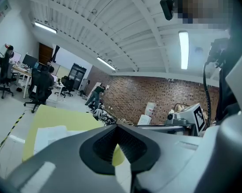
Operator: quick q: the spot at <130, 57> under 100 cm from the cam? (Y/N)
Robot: N
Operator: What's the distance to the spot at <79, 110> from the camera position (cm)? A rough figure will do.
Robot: 246 cm, roughly.
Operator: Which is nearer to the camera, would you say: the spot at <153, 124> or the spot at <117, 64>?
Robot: The spot at <153, 124>.
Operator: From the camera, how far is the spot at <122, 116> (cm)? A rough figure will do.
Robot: 320 cm or so.
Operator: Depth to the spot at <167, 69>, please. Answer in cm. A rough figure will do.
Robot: Roughly 222 cm.
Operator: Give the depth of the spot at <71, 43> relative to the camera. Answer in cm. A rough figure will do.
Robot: Looks like 228 cm.
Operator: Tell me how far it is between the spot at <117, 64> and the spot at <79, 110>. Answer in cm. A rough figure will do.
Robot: About 326 cm apart.
